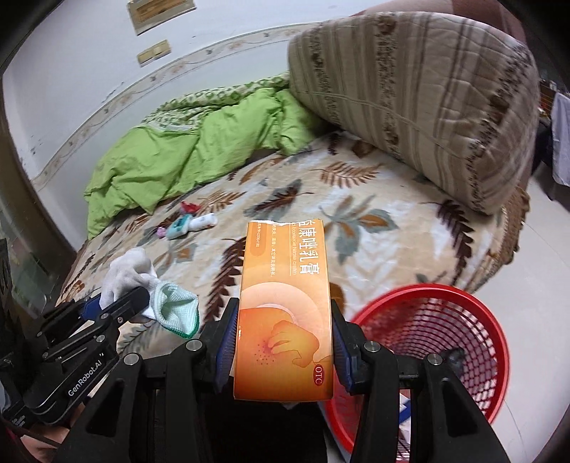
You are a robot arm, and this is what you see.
measured depth of the point at <374, 256>: 0.281 m
measured depth of the point at <165, 296>: 0.148 m
measured depth of the point at <328, 136>: 0.708 m
measured depth of the point at <404, 314>: 0.236 m
measured depth of the point at <221, 405>: 0.196 m
measured depth of the point at <162, 97>: 0.760 m
